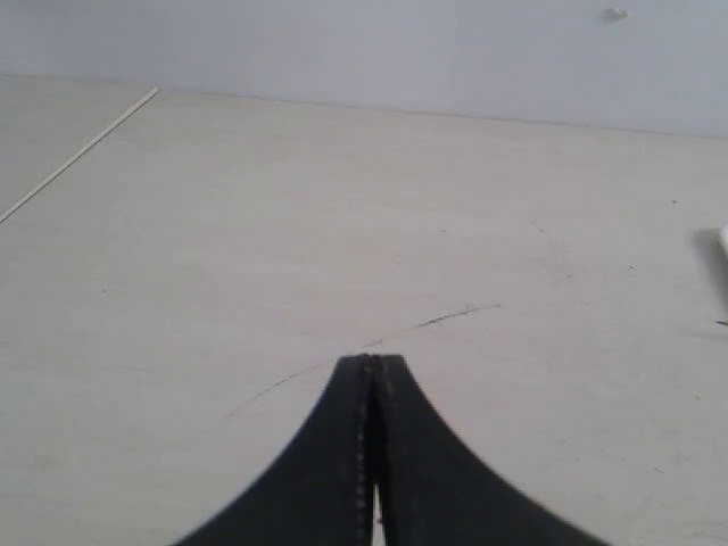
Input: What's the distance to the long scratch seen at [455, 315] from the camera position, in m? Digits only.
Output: 0.386
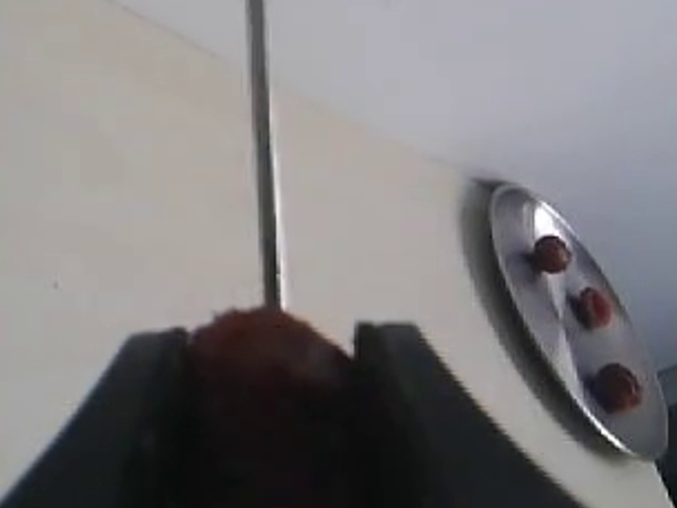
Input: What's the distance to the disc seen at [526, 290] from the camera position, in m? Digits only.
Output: 0.773
